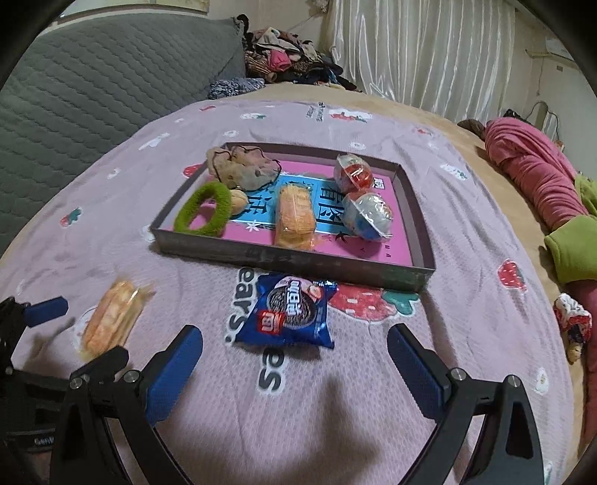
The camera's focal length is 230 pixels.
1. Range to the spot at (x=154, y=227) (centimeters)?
The spot at (x=154, y=227) sits about 21.5 cm away.
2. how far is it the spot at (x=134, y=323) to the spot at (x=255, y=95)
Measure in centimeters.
Around 109.9 cm, point to point.
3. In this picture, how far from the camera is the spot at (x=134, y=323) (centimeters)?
I'd estimate 16.5 cm.
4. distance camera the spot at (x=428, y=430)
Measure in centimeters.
It's roughly 11.3 cm from the lens.
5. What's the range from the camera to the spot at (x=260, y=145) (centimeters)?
Roughly 35.2 cm from the viewpoint.
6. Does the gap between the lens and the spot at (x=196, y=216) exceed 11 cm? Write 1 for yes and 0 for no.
1
